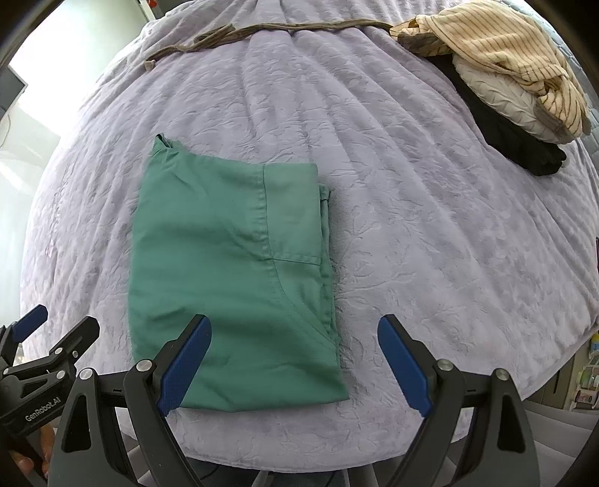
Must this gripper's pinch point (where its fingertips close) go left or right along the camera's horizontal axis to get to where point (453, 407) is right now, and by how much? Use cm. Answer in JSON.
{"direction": "right", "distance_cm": 4.9}

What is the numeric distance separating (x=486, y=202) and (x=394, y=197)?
18.1cm

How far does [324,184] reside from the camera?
0.944 ft

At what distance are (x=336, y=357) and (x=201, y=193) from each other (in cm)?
23.5

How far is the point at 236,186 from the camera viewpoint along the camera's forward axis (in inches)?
10.47

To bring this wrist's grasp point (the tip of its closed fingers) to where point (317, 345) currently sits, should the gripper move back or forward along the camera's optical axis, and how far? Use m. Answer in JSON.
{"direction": "forward", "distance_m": 0.074}

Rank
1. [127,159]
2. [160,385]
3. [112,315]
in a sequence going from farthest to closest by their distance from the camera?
1. [127,159]
2. [112,315]
3. [160,385]

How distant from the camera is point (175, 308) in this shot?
0.216 metres

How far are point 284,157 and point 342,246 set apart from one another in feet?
0.492

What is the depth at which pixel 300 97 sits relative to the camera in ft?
1.076

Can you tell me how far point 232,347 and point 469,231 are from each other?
34.7 cm

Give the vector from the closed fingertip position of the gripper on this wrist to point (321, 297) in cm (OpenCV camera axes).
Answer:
(2.7, 0.9, 10.9)

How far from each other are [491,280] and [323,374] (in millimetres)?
275

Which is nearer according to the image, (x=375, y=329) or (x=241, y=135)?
(x=375, y=329)

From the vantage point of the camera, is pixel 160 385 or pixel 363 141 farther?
pixel 363 141

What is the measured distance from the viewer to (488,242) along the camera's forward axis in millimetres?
258

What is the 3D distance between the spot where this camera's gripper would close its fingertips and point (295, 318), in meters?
0.087

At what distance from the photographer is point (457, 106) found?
0.319 metres

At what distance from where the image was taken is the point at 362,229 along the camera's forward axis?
0.267 m

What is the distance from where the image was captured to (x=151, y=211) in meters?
0.249

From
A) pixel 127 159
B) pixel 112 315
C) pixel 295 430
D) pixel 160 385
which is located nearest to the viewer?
pixel 160 385

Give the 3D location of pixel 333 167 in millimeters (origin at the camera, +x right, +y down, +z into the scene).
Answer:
(52, -117, 293)

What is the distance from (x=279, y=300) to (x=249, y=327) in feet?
0.133

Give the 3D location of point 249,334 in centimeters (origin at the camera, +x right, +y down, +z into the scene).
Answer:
(-4.4, 8.0, 21.7)

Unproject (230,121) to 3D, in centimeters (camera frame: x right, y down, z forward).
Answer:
(-10.6, -22.0, 32.9)

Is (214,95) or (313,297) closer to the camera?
(313,297)

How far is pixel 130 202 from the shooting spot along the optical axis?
30.3cm
